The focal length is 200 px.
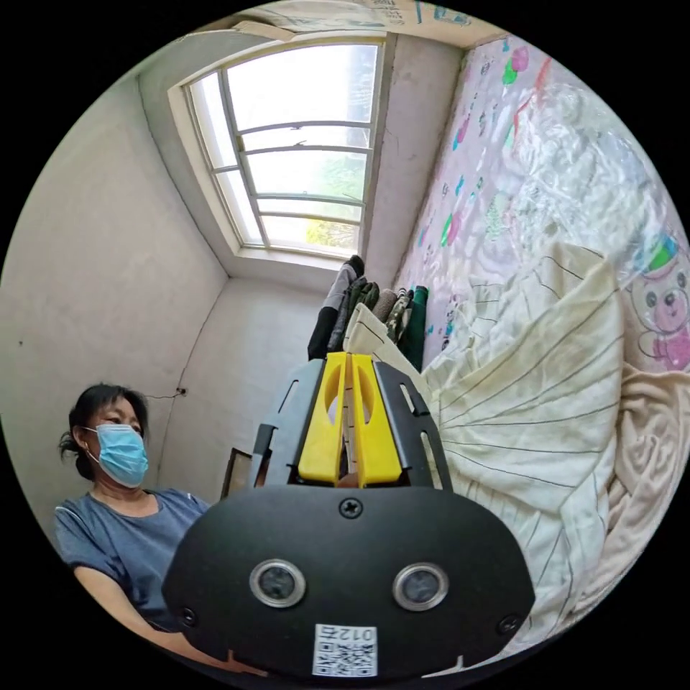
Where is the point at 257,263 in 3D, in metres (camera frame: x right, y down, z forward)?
(-1.542, -1.541, 3.117)

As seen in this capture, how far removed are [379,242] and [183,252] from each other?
3.081 metres

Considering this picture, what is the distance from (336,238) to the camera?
8.997 feet

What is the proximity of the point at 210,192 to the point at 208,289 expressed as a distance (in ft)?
5.993

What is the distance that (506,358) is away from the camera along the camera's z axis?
0.280m

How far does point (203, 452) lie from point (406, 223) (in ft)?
14.956

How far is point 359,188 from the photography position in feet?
6.277

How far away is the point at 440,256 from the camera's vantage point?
925 millimetres

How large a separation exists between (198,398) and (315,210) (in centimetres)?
359.7

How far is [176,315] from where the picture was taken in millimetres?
2689

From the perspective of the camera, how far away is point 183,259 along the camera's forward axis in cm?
246.5

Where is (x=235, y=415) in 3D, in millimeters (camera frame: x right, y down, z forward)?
(-1834, 1038, 2956)

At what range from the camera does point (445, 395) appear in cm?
47.7

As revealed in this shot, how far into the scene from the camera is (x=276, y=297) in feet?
11.471

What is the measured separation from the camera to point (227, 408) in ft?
9.791

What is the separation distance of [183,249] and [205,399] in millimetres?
2576

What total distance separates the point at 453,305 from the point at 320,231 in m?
2.698

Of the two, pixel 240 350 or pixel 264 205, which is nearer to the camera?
pixel 264 205

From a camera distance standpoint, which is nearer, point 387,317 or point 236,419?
point 387,317

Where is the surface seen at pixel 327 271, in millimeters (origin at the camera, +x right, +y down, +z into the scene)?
(-303, -1271, 3017)

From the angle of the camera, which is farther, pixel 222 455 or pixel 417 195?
pixel 222 455

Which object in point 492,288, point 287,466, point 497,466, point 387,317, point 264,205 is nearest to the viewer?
point 287,466

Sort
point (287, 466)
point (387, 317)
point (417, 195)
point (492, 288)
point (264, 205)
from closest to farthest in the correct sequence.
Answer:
point (287, 466) < point (492, 288) < point (387, 317) < point (417, 195) < point (264, 205)
